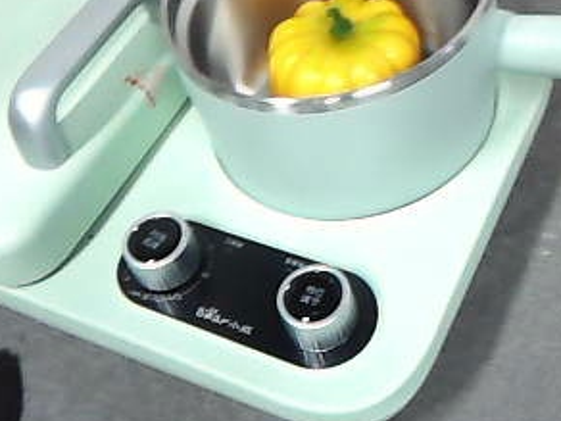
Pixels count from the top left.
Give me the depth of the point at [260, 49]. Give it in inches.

17.4

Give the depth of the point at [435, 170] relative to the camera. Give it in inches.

15.9

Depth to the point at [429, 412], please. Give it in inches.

16.1

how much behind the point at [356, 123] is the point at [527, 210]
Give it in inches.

3.9

